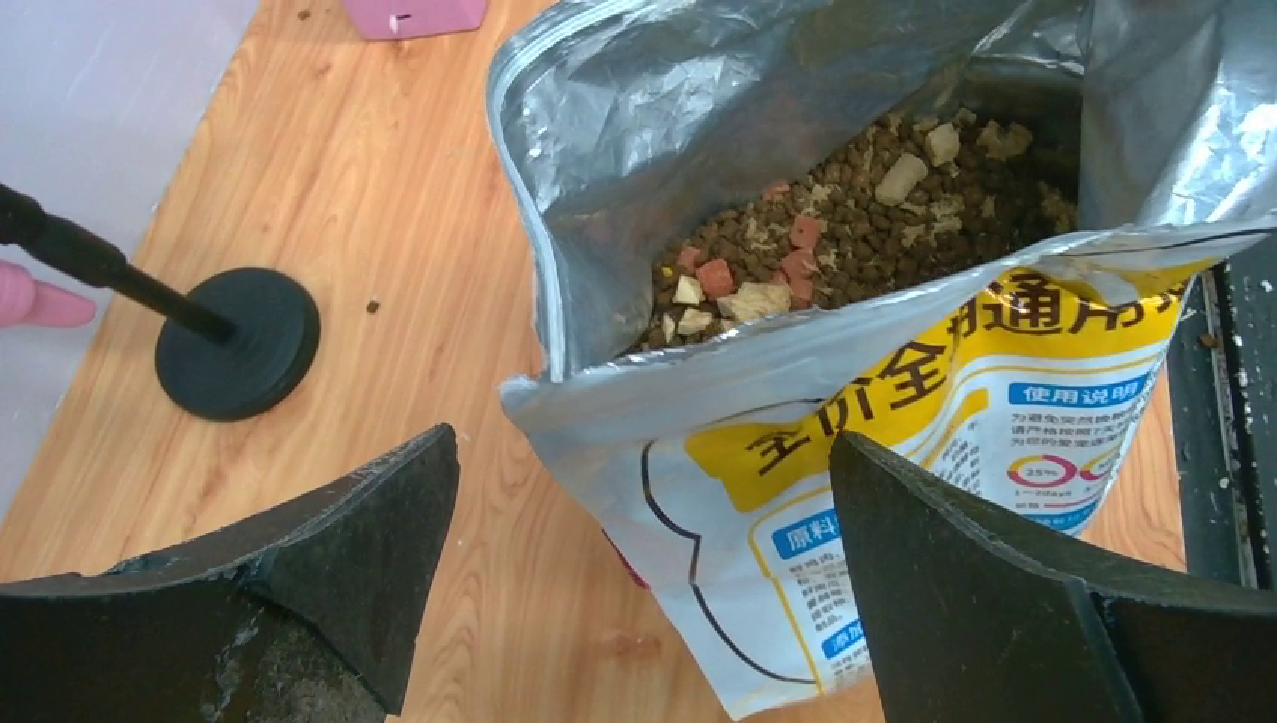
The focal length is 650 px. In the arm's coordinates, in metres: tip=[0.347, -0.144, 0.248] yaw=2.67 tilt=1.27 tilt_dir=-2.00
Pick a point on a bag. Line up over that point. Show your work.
Bag: pixel (667, 104)
Going straight down, the gripper lands at: (644, 444)
Error right in the picture ≈ 0.007 m
Error up in the picture ≈ 0.091 m
Picture right, in the arm's axes = (cos(yaw), sin(yaw)) = (cos(2.67), sin(2.67)) = (-0.891, 0.454)
Picture up, in the arm's axes = (-sin(yaw), cos(yaw)) = (-0.454, -0.891)
Move = error right × picture right + error up × picture up = 0.007 × (-0.891, 0.454) + 0.091 × (-0.454, -0.891) = (-0.048, -0.078) m
New position = tip + move = (0.347, -0.144) + (-0.048, -0.078) = (0.299, -0.222) m
Length of the move = √((-0.048)² + (-0.078)²) = 0.092 m
Lined up before the move (within 0.02 m)? 0.092 ≥ 0.02, so no
